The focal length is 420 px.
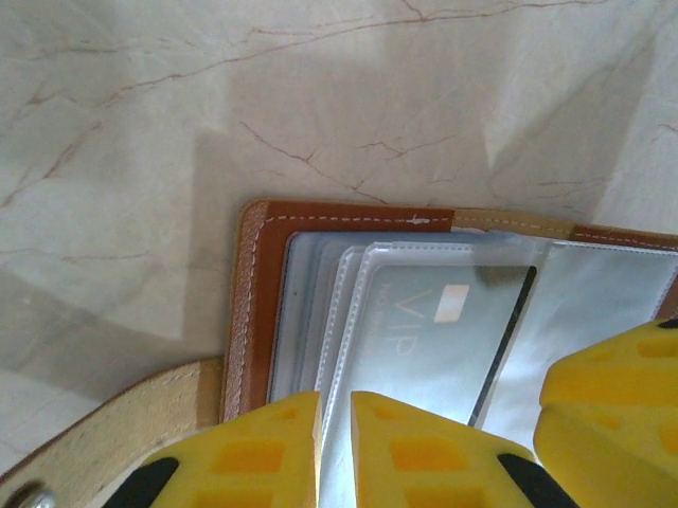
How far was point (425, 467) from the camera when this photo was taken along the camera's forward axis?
6.8 centimetres

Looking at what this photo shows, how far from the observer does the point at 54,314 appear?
8.3cm

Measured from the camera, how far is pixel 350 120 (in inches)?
3.64

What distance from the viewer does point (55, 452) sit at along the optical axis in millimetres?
89

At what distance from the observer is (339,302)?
0.313 feet

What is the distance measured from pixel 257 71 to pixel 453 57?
0.05 metres

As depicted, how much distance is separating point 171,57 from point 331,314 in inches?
2.40

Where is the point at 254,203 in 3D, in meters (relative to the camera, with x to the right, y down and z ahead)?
(-0.017, -0.011, 0.089)

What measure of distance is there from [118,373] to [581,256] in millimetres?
142

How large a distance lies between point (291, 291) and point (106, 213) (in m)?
0.04

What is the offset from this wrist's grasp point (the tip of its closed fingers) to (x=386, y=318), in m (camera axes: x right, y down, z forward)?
(0.012, -0.020, 0.010)

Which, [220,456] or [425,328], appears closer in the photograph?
[220,456]

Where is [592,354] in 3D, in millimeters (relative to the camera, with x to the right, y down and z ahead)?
(71, 27, 113)

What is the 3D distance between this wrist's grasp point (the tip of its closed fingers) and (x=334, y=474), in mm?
39

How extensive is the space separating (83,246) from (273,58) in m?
0.05

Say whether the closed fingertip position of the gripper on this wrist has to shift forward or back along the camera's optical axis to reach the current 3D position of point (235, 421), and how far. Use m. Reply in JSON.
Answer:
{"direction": "back", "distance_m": 0.018}

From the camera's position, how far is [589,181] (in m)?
0.14

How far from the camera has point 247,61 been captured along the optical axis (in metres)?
0.08

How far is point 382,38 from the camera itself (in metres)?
0.09

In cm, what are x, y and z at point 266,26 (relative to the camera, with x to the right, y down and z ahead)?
(-1.3, -4.3, 7.8)

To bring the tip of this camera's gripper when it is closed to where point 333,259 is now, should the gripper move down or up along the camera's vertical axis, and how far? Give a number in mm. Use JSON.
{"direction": "up", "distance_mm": 34}

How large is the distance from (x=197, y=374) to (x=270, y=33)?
7.8 cm

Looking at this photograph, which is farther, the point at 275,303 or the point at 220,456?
the point at 275,303

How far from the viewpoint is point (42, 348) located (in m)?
0.09

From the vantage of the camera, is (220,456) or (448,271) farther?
(448,271)
